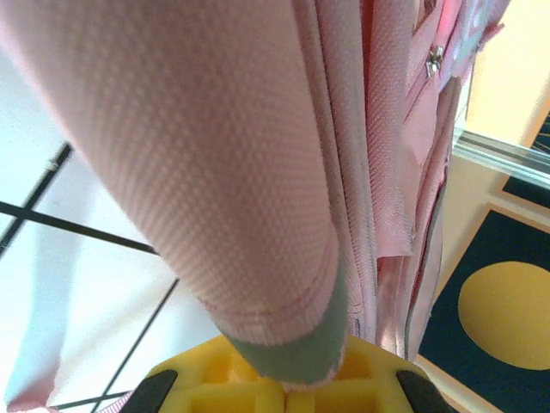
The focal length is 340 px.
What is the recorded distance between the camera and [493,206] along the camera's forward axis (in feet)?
2.14

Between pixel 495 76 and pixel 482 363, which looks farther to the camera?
pixel 482 363

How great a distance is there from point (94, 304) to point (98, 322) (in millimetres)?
13

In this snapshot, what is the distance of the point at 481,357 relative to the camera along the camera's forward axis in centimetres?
59.2

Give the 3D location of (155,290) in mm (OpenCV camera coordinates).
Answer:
(-69, 48, 200)

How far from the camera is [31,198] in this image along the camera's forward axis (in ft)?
0.41

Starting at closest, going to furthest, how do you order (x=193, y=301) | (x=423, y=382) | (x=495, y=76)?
(x=423, y=382)
(x=193, y=301)
(x=495, y=76)

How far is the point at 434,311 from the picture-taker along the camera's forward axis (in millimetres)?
638

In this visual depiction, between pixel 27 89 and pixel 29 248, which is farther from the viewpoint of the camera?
pixel 29 248

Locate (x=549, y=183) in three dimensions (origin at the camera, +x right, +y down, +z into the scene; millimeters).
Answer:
(506, -45, 616)

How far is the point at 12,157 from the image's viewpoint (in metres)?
0.11

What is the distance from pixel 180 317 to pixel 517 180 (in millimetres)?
691

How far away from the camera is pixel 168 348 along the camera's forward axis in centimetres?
23.7

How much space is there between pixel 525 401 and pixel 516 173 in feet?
1.30

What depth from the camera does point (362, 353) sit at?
0.07 meters

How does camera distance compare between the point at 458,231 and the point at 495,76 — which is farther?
the point at 458,231

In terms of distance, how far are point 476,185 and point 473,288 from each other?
0.20 m

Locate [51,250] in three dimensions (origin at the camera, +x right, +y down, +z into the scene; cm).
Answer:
(-9.3, 1.8, 14.0)

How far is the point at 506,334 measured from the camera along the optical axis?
0.59 metres

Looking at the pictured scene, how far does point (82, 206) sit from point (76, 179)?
1.3cm

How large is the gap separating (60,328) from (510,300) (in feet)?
2.28

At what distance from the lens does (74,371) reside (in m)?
0.18

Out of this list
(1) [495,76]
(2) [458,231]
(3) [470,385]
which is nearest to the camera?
(1) [495,76]
